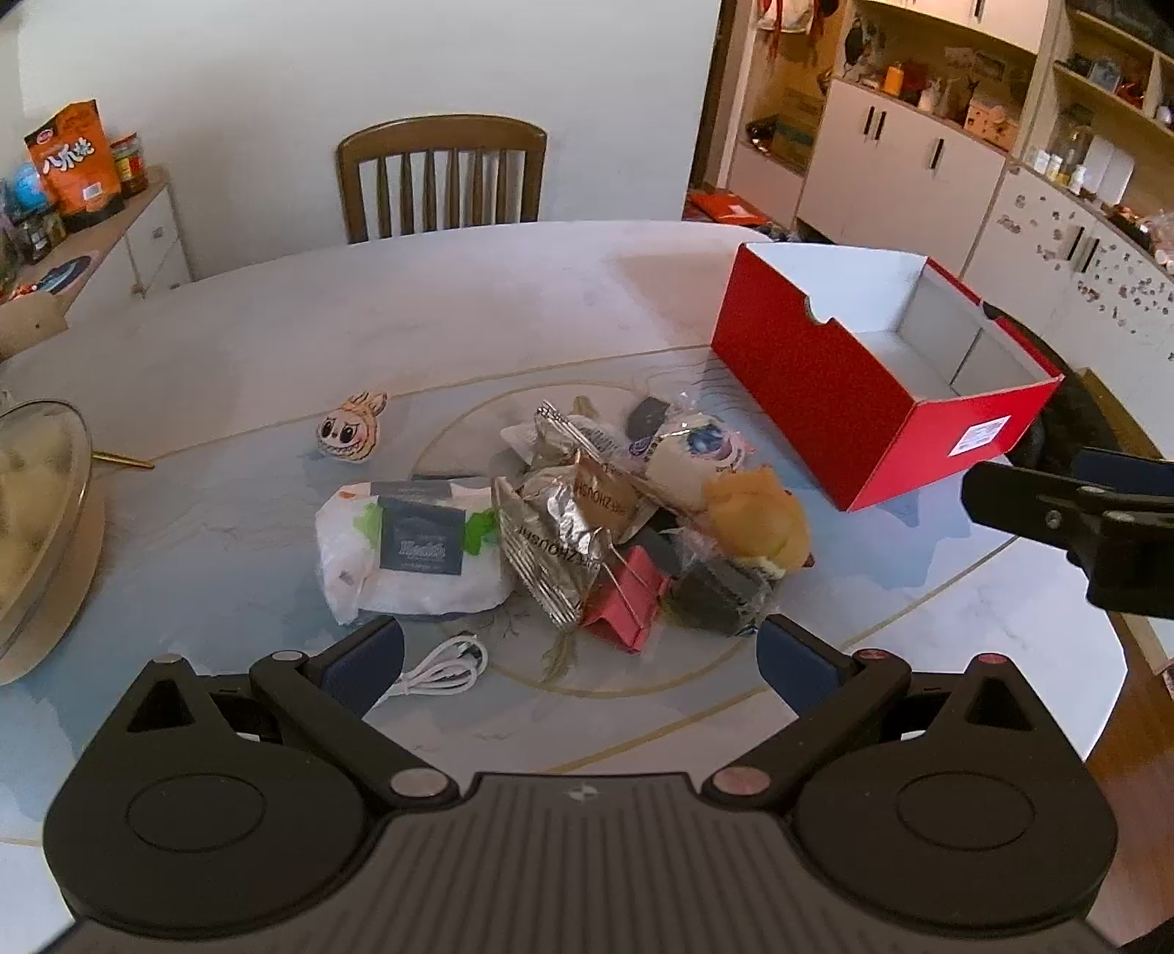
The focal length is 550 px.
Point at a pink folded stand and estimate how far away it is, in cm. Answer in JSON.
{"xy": [624, 601], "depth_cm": 28.3}
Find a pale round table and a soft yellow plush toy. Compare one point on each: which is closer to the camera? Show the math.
Pale round table: pixel (293, 330), depth ≈ 45.0 cm
Soft yellow plush toy: pixel (759, 517), depth ≈ 27.8 cm
Compare the depths: 27.8 < 45.0
Closer: soft yellow plush toy
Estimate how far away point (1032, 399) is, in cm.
35.9
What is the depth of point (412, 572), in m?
0.280
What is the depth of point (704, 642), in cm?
29.4
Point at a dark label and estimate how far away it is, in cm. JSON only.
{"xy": [412, 551], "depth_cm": 27.9}
